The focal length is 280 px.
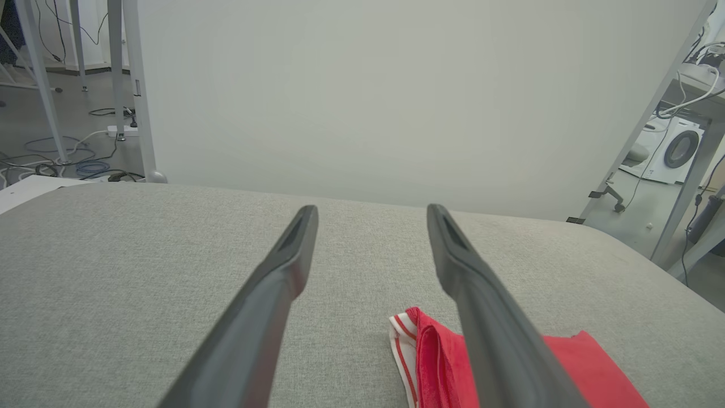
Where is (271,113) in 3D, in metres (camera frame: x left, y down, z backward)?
(0.202, -0.182, -0.617)

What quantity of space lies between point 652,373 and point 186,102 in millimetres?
861

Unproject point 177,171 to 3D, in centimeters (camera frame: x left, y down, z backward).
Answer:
(45.5, -5.7, -67.3)

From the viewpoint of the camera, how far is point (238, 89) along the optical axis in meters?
0.589

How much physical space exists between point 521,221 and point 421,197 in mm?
251

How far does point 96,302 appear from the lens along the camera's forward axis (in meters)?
0.227

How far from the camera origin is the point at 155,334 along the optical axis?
21.4 cm

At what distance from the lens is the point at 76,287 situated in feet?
0.773

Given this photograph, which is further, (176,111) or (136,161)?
(136,161)

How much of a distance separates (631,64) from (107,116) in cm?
229.1

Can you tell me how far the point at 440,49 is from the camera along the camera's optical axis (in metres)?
0.575

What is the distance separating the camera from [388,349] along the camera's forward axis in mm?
241

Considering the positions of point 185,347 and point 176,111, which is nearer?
point 185,347

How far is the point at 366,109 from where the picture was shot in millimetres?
626

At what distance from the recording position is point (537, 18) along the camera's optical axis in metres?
0.557

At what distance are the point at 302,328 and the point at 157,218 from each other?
0.242 m

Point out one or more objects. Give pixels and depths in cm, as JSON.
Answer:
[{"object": "garment", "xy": [589, 368], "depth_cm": 23.6}]
